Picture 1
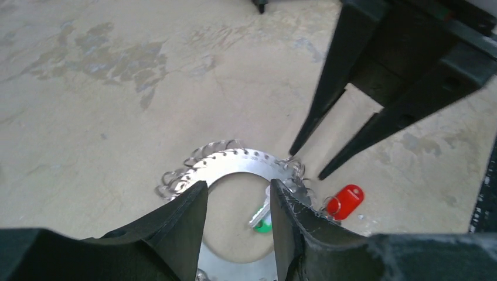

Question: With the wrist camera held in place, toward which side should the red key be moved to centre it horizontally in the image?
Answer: left

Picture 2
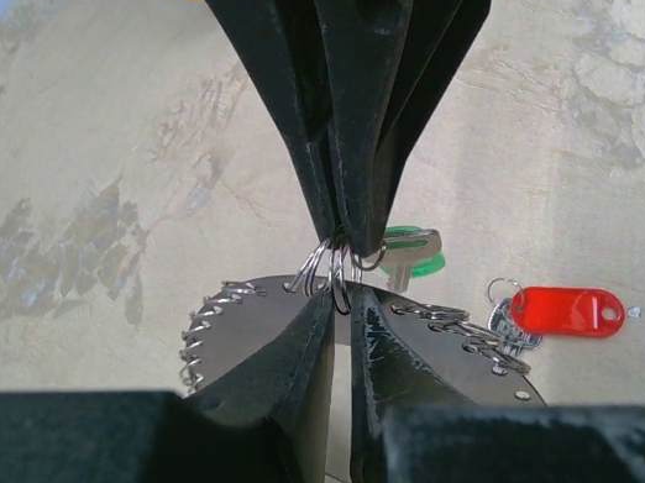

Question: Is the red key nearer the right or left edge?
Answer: right

